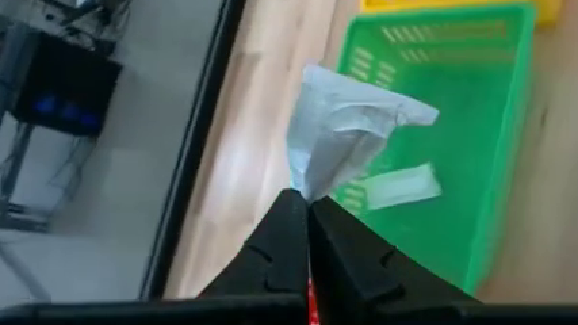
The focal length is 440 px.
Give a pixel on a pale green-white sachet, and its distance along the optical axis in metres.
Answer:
(404,187), 0.292 metres

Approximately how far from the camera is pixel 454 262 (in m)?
0.265

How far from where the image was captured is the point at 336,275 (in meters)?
0.078

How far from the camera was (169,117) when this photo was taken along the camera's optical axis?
6.973 feet

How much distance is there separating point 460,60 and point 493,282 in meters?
0.134

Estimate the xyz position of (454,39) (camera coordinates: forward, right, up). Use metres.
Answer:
(0.261, 0.098, 0.073)

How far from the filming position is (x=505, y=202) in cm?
24.8

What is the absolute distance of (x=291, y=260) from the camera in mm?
72

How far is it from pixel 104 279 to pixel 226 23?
6.693ft

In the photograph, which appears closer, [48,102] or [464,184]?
[464,184]

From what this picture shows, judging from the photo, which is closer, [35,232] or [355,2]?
[355,2]

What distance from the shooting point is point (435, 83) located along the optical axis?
296 mm

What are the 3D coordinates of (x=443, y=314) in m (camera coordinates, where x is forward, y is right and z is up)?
(0.043, 0.015, -0.015)

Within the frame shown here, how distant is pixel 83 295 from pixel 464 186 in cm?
241.5

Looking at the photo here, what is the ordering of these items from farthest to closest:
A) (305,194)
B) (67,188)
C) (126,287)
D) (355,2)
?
1. (67,188)
2. (126,287)
3. (355,2)
4. (305,194)

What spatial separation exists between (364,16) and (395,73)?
0.053 meters

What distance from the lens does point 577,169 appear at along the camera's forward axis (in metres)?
0.236

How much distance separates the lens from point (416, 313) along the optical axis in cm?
5.0
